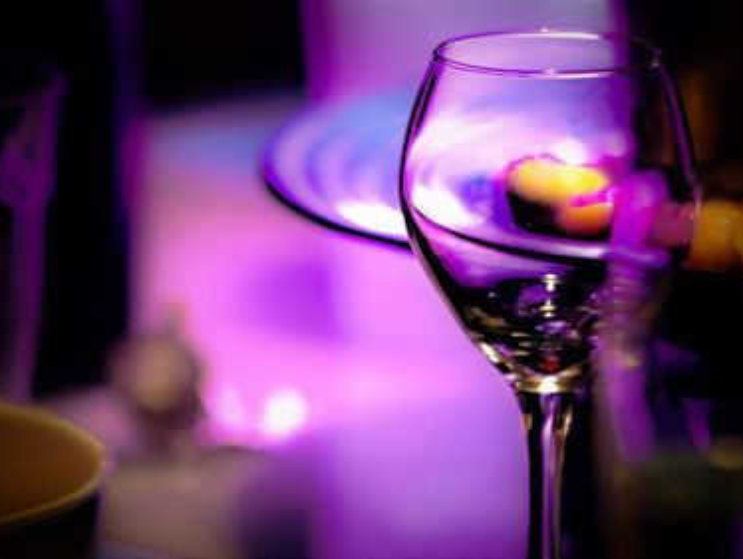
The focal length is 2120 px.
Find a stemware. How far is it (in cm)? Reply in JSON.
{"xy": [543, 209], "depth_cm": 59.6}
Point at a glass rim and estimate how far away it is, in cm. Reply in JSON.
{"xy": [551, 72], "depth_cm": 58.9}
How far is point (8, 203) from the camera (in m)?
0.838
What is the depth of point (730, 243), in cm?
67.4
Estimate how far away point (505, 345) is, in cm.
60.8
